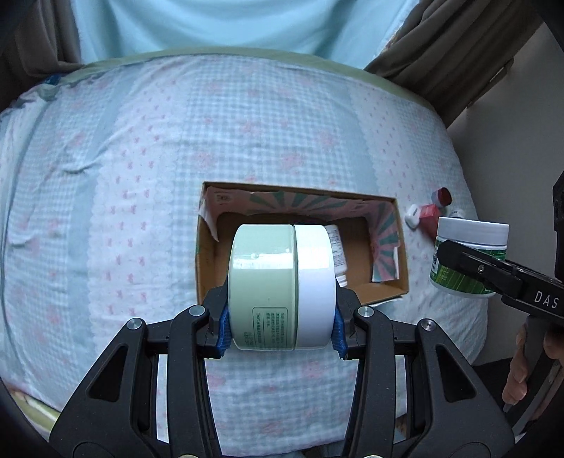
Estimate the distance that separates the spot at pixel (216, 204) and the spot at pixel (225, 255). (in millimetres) ~85 millimetres
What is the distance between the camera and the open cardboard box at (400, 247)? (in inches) ~13 inches
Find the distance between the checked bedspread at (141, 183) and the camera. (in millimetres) ~338 millimetres
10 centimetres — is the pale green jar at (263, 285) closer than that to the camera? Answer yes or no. yes
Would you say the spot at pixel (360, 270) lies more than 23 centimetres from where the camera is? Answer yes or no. yes
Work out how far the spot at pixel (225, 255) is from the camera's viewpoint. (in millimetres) ~338 millimetres
